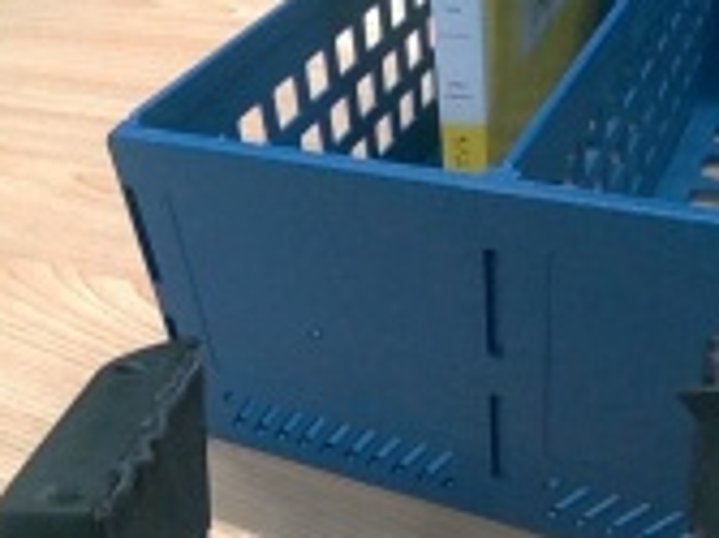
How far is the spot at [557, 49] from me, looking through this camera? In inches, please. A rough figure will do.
Looks like 13 in.
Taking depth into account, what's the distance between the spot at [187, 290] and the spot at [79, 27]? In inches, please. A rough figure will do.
About 14 in.
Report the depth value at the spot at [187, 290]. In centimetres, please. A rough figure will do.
I'd say 21 cm.
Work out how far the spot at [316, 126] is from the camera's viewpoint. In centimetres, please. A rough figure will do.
27 cm.
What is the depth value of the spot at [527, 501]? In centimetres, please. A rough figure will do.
Maybe 20 cm.
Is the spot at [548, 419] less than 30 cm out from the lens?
Yes
